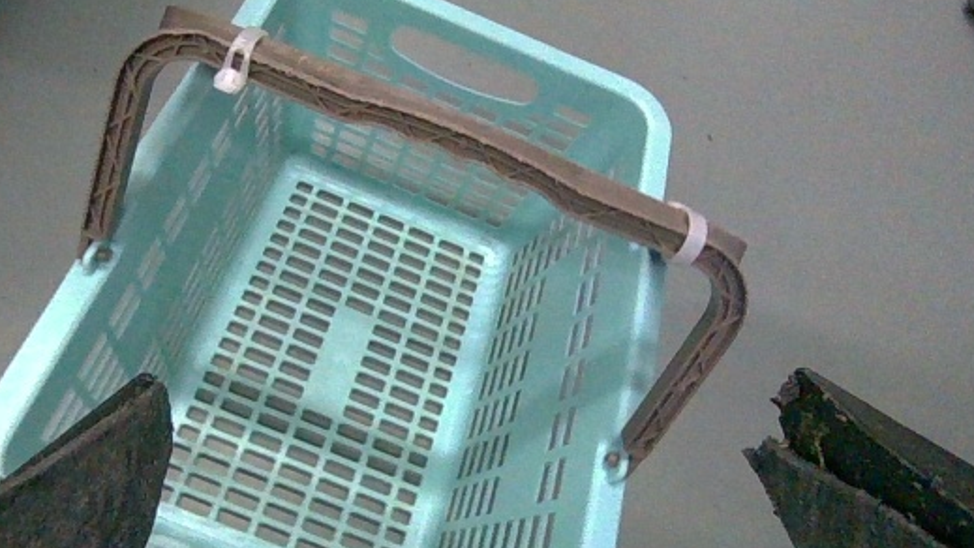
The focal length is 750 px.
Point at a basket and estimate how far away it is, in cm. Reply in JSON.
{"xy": [380, 265], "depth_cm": 58.6}
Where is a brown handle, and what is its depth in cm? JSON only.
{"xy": [288, 70], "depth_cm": 29.1}
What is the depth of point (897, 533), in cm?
7.7
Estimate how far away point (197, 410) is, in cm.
50.4
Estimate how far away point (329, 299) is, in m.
0.565
